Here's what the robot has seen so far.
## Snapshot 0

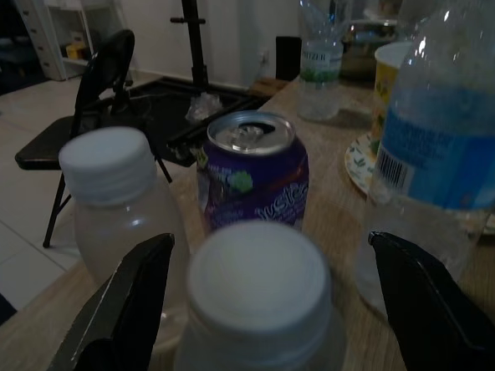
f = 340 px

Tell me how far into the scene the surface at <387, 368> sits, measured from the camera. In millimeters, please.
180 millimeters
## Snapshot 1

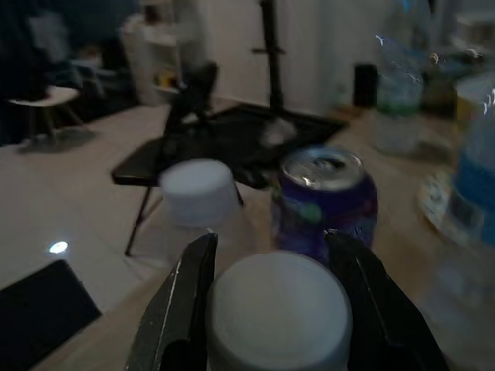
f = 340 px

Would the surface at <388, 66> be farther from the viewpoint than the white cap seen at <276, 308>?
yes
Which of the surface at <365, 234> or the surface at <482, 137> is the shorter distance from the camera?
the surface at <482, 137>
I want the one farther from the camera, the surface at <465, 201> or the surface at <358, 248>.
the surface at <465, 201>
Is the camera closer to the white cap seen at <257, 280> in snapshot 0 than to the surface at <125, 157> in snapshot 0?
yes
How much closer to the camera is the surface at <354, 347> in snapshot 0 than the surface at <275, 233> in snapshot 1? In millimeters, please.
33 millimeters
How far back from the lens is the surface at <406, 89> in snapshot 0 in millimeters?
142 millimeters
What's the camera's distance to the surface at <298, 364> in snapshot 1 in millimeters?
67 millimeters
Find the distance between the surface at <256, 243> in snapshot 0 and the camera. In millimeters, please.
99 millimeters
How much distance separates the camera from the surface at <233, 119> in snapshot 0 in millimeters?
198 millimeters
